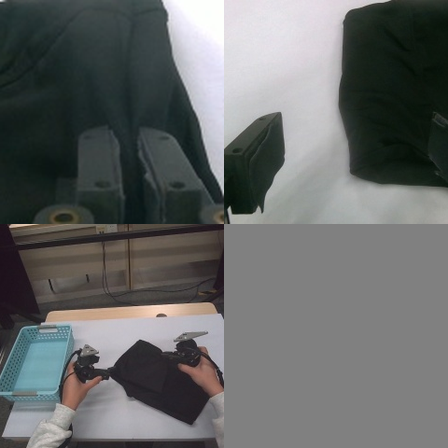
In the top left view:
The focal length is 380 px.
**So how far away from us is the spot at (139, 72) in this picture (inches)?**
6.7

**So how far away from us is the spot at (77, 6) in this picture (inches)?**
7.9

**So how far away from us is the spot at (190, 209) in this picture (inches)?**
3.1

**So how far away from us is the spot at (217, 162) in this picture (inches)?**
6.5

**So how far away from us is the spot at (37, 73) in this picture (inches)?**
7.3

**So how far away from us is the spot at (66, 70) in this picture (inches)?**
7.0

